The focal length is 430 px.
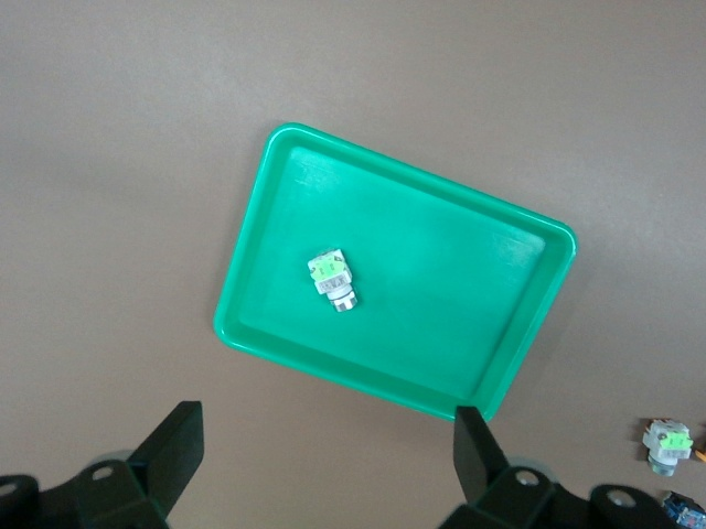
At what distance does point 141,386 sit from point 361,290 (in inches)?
11.59

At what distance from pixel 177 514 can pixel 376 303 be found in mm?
399

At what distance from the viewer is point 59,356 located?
1.668 ft

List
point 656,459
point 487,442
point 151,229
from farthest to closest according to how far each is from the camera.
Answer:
1. point 656,459
2. point 151,229
3. point 487,442

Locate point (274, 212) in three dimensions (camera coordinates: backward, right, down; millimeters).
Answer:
(-461, -89, -62)

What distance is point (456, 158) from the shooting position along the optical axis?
1.460 feet

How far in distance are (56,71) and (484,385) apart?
1.866 ft

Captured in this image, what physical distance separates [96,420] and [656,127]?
0.724m

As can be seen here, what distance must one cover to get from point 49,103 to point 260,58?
22.4 centimetres

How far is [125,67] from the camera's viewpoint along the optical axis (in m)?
0.425

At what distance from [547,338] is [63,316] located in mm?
566

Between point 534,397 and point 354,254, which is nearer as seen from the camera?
point 354,254

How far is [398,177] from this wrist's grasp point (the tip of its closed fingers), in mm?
320

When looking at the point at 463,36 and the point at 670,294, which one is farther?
the point at 670,294

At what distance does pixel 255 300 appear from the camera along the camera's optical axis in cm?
48.9

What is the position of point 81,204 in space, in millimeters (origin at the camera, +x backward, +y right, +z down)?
(-461, -299, -71)

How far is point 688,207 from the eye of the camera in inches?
17.92

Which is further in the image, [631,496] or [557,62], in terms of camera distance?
[557,62]

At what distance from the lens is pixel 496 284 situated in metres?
0.479

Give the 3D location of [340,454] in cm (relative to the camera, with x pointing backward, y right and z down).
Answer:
(-54.0, -2.1, 23.5)

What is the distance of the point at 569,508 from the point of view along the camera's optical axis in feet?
0.332

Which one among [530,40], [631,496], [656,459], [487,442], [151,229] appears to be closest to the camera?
[631,496]

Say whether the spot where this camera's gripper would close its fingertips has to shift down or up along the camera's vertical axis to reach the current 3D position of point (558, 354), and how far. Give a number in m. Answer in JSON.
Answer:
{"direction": "down", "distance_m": 0.038}

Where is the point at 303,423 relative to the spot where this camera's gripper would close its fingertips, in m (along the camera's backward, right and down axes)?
(-0.364, -0.055, 0.129)

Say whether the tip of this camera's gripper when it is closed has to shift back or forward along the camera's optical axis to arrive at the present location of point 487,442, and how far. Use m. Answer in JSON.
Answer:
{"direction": "back", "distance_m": 0.040}

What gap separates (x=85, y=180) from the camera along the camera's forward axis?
1.489ft

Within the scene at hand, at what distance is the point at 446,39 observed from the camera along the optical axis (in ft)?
1.363
